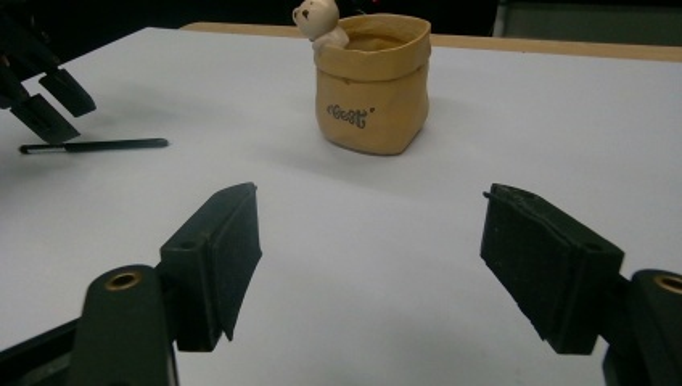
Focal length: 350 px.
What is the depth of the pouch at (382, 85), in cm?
23.9
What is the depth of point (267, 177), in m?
0.254
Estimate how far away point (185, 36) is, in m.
0.532
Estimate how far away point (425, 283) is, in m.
0.173
